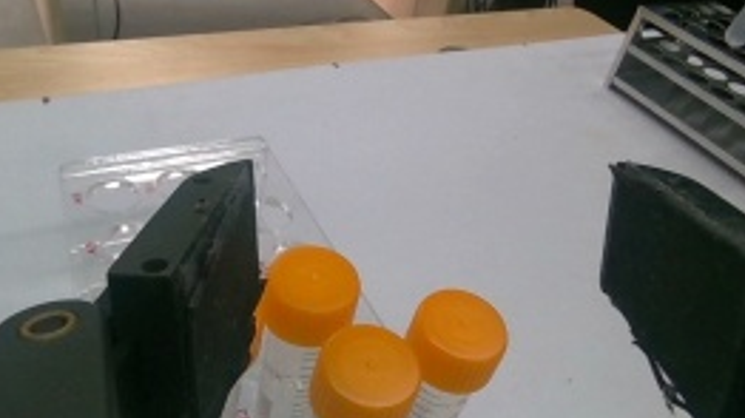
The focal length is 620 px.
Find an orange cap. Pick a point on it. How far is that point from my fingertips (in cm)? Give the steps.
Where the fingertips would meet: pixel (423, 207), depth ≈ 11.2 cm
Orange cap: pixel (368, 371), depth ≈ 11.9 cm
Ahead = object depth - fingertip depth = 11.9 - 11.2 = 0.7 cm
Right of the fingertips ≈ -1.0 cm
Down from the fingertips ≈ 3.2 cm
Straight-line distance = √(ahead² + right² + down²) = √(0.7² + (-1.0)² + 3.2²) = 3.4 cm
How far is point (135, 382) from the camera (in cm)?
7.4
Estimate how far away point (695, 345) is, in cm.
8.3
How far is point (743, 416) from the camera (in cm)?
7.6
